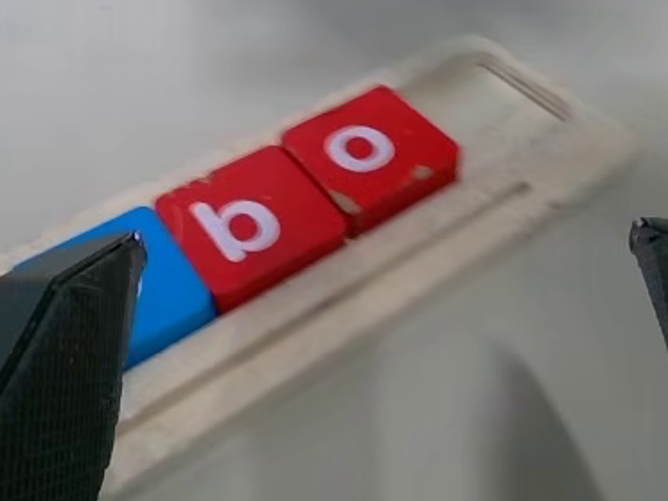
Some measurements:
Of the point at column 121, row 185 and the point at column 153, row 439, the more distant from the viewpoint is the point at column 121, row 185.
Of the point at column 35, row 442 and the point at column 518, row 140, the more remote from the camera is the point at column 518, row 140.
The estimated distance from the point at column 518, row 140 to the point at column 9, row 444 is fourteen centimetres.
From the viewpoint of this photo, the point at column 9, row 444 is six centimetres away.
